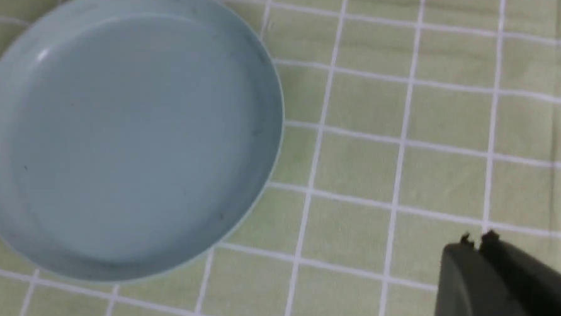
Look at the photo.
distance the spot at pixel column 505, row 52 and the spot at pixel column 322, row 156
(in inches)

around 5.1 in

Is the separation between the spot at pixel column 278, row 73 and the camera under 20 in?

yes

Camera distance of the spot at pixel column 147, row 53, in inches?

around 14.3 in

